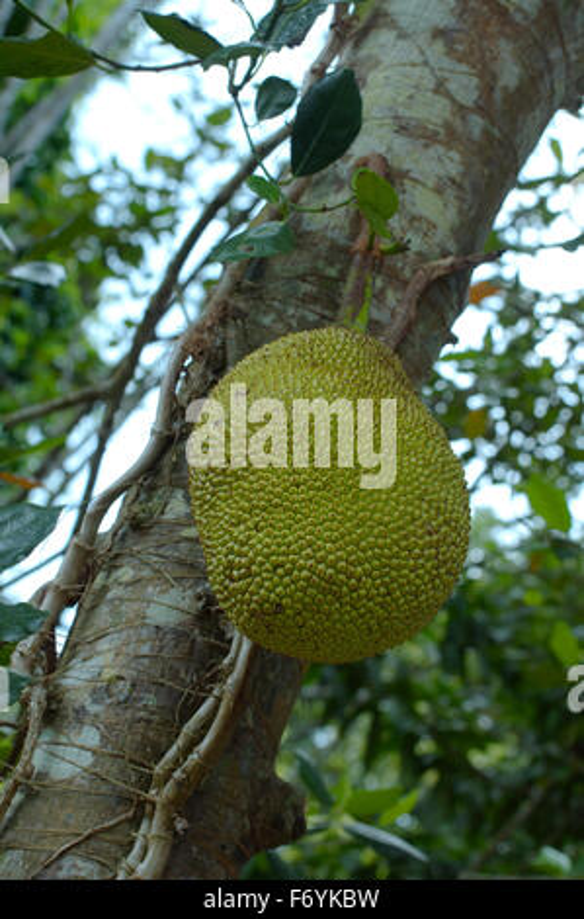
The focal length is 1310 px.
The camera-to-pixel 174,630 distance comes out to 4 ft.
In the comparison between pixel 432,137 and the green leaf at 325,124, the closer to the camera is the green leaf at 325,124.
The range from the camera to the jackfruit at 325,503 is 4 ft.
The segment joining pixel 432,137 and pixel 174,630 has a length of 2 ft.
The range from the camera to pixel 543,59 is 5 ft.
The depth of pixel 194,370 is 5 ft.
